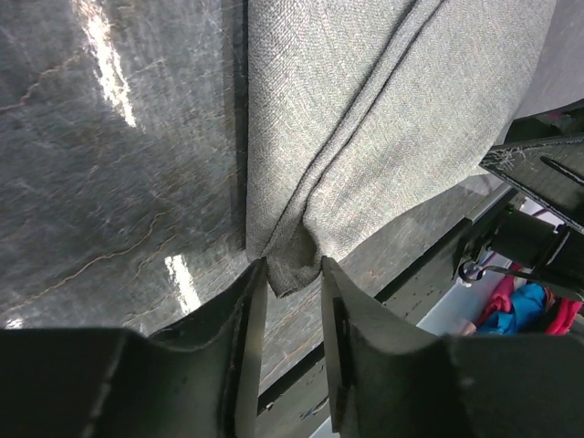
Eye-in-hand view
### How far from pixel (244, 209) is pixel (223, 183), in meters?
Approx. 0.018 meters.

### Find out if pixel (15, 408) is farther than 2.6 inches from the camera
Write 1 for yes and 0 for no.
0

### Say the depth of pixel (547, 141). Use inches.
Approx. 8.6 inches.

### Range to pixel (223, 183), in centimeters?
Approx. 13.5 centimeters.

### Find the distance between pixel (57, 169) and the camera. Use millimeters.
Approx. 94 millimeters.

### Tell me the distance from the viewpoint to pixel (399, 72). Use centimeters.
Approx. 16.1 centimeters.

